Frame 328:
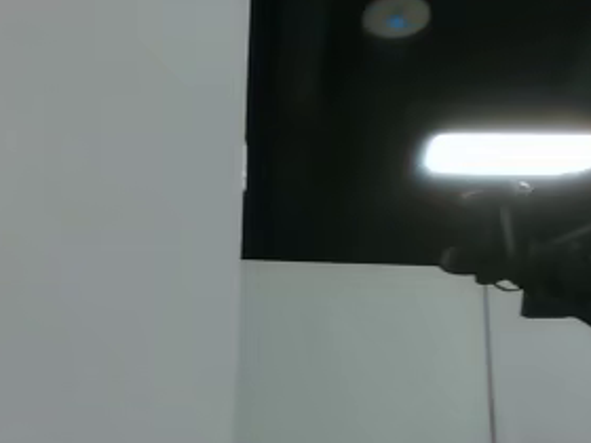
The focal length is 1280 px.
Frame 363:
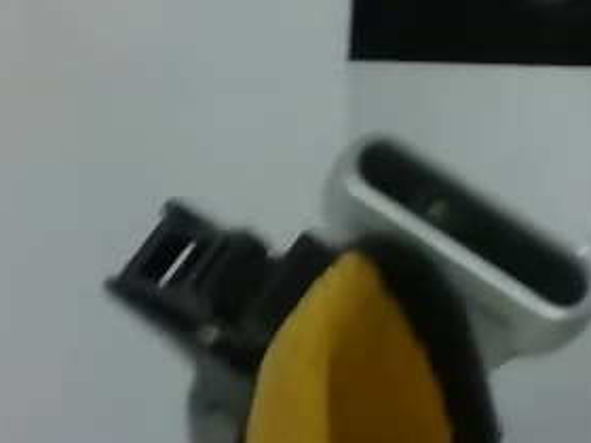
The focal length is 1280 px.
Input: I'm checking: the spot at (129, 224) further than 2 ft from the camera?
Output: Yes.
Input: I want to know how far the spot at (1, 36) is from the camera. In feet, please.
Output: 3.0 ft.
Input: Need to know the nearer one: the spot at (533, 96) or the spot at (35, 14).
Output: The spot at (35, 14).
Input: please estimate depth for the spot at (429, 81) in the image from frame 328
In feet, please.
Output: 15.5 ft.
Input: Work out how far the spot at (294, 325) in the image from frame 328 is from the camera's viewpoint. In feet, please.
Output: 5.4 ft.
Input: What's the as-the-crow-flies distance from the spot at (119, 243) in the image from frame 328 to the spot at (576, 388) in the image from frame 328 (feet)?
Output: 2.8 ft.
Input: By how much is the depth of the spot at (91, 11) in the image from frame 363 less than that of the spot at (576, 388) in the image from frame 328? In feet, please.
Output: 2.3 ft.
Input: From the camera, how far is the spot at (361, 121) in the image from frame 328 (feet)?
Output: 16.1 ft.
